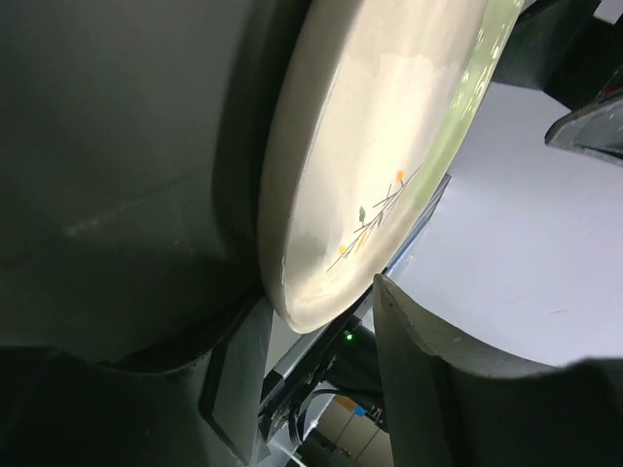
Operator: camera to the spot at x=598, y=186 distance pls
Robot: It's roughly 0.452 metres from the lens.
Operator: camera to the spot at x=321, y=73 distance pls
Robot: It's roughly 0.078 metres from the lens.
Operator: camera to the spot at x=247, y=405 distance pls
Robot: It's roughly 0.108 metres from the lens.
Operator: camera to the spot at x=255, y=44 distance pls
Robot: It's roughly 0.074 metres from the lens.
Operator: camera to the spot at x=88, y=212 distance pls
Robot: It's roughly 0.061 metres from the lens.
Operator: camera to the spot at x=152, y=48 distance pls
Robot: It's roughly 0.055 metres from the lens.
